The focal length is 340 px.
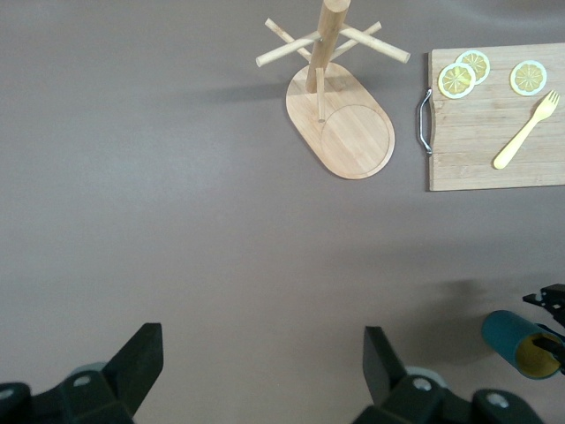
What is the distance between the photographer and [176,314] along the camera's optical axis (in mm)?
626

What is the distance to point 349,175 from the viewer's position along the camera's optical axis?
0.600 meters

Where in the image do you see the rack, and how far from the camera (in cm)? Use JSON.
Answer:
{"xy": [348, 127], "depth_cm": 59.3}

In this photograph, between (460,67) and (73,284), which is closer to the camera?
(460,67)

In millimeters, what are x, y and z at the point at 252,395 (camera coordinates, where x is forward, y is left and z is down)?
(640, 63, 338)

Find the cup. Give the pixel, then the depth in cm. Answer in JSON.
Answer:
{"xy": [527, 343], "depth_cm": 57.5}

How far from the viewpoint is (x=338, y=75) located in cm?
58.4

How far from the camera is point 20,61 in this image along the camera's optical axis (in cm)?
58.8

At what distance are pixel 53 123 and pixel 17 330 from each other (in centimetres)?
38.6

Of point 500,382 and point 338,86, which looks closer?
point 338,86

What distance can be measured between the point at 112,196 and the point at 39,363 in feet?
1.131

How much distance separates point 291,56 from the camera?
23.26 inches

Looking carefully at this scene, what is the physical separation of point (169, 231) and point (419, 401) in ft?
1.881

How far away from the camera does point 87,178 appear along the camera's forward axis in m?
0.605

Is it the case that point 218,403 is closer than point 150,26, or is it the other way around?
point 150,26

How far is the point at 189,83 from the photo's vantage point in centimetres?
59.4

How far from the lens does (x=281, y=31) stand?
46.4cm

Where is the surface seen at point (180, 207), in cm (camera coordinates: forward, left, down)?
(61.0, 18.7, -1.6)

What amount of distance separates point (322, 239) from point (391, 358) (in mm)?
497
